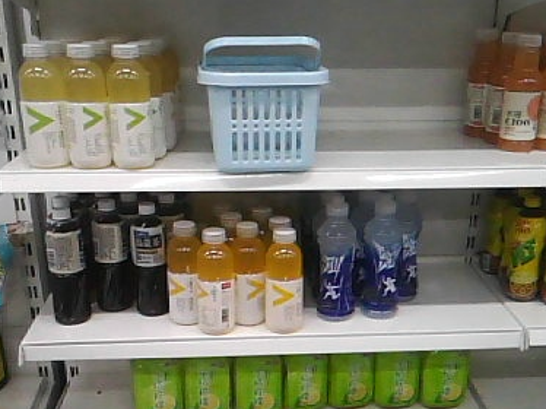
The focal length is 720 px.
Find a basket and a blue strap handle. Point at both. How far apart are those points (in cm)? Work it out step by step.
Basket: pixel (263, 94), depth ≈ 107.3 cm
Blue strap handle: pixel (240, 41), depth ≈ 104.0 cm
Offset in the image plane ≈ 7.4 cm
Depth offset = 107.3 − 104.0 = 3.3 cm
Distance = √(offset in the image plane² + depth offset²) = √(7.4² + 3.3²) = 8.1 cm
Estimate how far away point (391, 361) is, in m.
1.477
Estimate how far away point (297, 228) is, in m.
1.381
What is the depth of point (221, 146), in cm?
110.7
